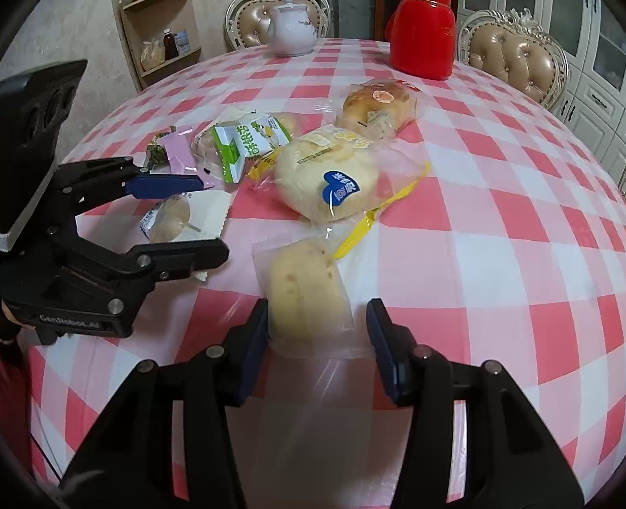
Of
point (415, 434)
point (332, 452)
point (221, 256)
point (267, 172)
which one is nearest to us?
point (415, 434)

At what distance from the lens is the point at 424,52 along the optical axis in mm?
300

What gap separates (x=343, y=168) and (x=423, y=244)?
0.231 feet

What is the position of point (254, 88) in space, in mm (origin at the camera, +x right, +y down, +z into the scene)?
(-97, -266, 325)

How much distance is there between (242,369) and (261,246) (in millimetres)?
93

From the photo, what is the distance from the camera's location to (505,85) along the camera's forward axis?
0.392 meters

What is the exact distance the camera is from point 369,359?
0.114 meters

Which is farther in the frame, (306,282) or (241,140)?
(241,140)

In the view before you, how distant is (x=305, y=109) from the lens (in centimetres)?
26.2

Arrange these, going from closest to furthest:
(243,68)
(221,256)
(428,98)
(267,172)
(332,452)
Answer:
(332,452) < (221,256) < (267,172) < (428,98) < (243,68)

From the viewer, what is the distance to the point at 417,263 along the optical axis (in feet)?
0.462

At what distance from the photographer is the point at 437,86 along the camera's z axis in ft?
1.047

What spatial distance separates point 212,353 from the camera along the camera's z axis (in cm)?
7.6

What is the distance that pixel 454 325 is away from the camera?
0.118 metres

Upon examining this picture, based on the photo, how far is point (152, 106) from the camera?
0.364m

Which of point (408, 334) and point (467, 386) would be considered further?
point (408, 334)

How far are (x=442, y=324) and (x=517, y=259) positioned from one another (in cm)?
8.7

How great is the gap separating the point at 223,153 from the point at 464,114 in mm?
318

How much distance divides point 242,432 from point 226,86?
18.87 inches

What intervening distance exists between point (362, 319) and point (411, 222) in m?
0.077

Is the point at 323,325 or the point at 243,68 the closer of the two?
the point at 323,325

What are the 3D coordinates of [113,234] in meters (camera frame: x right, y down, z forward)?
(-0.187, -0.015, 0.174)

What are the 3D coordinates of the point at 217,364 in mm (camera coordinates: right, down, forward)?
(-32, 37, 72)
